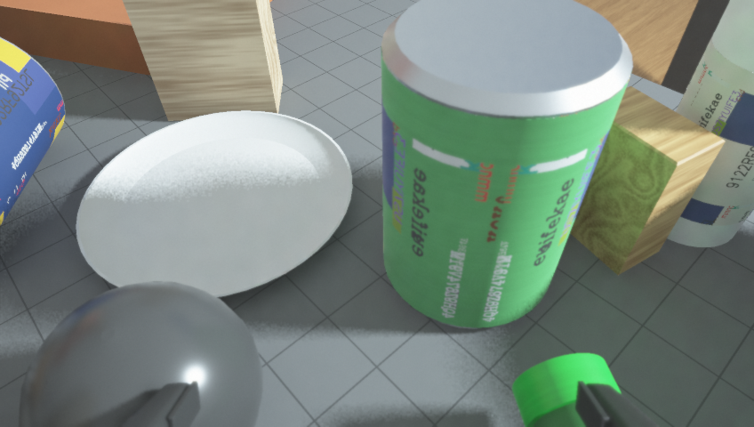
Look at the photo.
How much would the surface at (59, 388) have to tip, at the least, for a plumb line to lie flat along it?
66 deg
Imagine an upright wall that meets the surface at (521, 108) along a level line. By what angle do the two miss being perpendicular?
45 deg
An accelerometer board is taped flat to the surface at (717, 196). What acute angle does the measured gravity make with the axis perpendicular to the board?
90 deg
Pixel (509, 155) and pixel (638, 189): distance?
8.7 cm
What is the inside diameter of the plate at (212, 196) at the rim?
13.0 cm
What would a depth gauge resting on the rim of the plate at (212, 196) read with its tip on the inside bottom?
0.8 cm
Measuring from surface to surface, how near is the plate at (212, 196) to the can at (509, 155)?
2.2 cm
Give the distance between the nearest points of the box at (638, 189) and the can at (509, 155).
1.6 cm
